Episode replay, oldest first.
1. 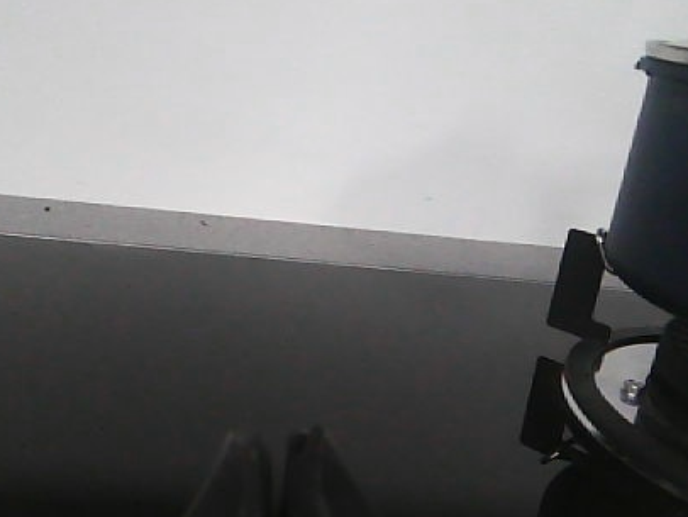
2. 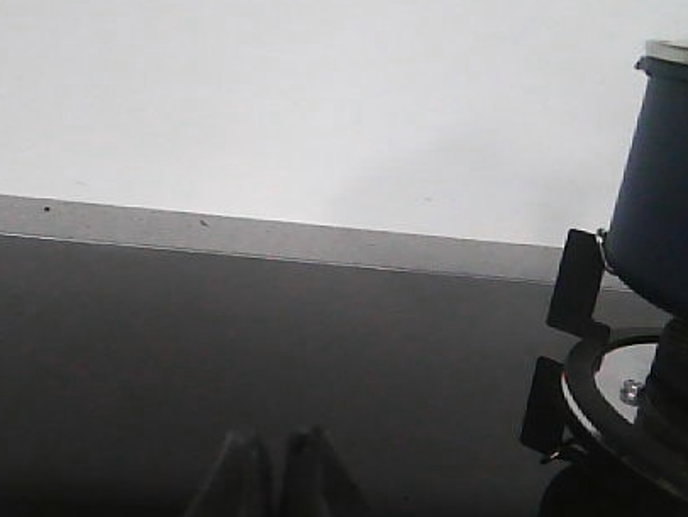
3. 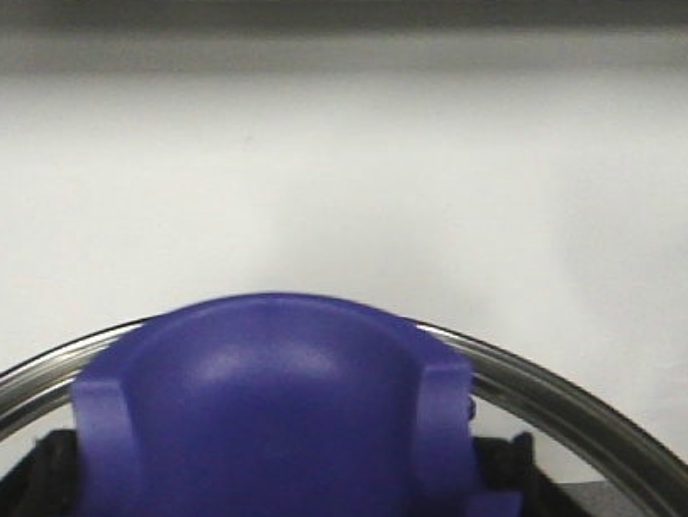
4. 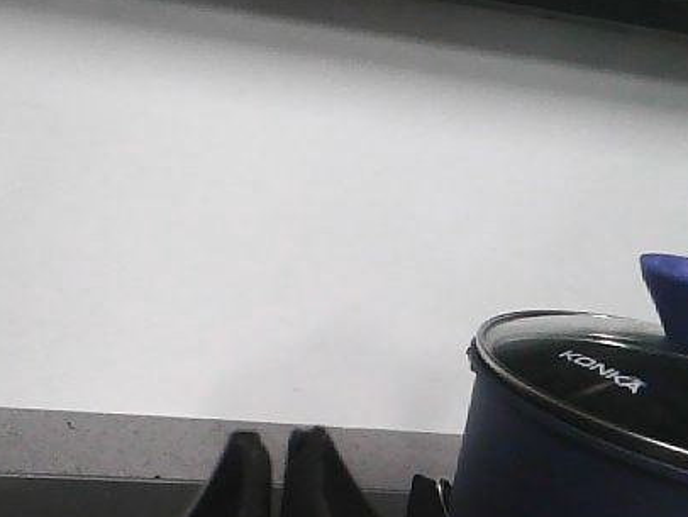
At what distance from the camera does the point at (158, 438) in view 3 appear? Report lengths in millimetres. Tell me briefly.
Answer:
About 115 millimetres.
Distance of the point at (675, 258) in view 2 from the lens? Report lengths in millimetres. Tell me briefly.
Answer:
Depth: 308 millimetres.
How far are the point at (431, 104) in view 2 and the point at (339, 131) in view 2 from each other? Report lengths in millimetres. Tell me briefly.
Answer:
Close to 64 millimetres.
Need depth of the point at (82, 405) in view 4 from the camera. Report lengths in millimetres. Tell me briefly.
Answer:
Approximately 561 millimetres.
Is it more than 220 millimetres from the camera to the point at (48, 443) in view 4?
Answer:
yes
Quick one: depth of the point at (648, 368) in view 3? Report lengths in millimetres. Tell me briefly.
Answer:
It's about 508 millimetres away.
